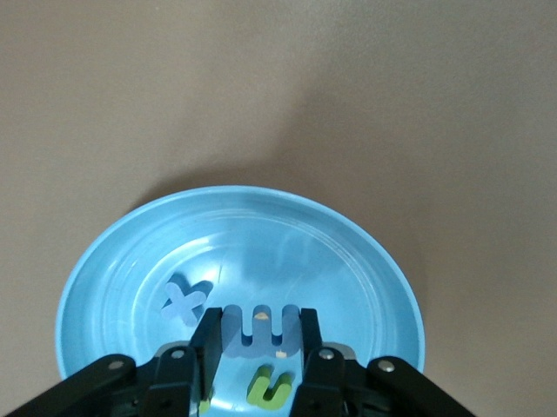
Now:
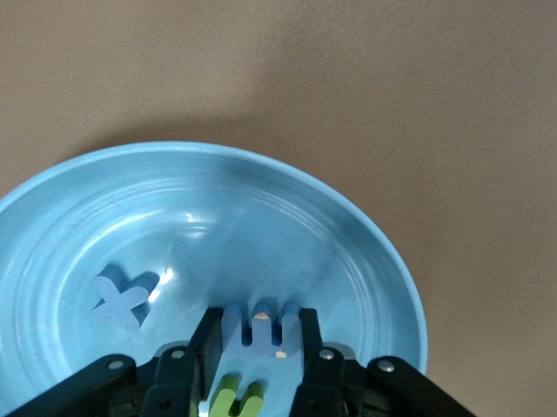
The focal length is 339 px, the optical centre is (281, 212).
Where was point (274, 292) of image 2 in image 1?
[303, 299]
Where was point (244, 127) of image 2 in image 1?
[282, 170]
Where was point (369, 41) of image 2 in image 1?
[378, 107]
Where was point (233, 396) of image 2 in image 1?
[267, 383]
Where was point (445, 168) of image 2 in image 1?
[440, 203]
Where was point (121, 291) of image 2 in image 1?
[185, 294]
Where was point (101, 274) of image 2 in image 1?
[170, 280]
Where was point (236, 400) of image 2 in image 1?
[269, 388]
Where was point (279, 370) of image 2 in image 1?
hidden
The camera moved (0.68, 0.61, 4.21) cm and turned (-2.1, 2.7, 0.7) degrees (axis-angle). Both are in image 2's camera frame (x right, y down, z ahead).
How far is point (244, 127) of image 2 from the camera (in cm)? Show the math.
In image 1: (282, 170)
Lens distortion: small
Corrected for the turn = (282, 170) rotated by (2.1, -2.7, -0.7) degrees = (265, 157)
Parallax in y = 157 - 127 = 30 px
Pixels from centre = 157 - 212 = -55 px
Depth = (focal length * move down - pixels from centre * move ahead) / parallax = (339 * 0.61 - (-55) * 4.21) / 30 = (206.79 - (-231.55)) / 30 = 438.34 / 30 = 14.6 cm
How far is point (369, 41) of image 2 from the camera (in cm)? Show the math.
In image 1: (378, 107)
Lens distortion: small
Corrected for the turn = (378, 107) rotated by (2.1, -2.7, -0.7) degrees = (361, 94)
Parallax in y = 94 - 41 = 53 px
Pixels from centre = 94 - 212 = -118 px
Depth = (focal length * move down - pixels from centre * move ahead) / parallax = (339 * 0.61 - (-118) * 4.21) / 53 = (206.79 - (-496.78)) / 53 = 703.57 / 53 = 13.3 cm
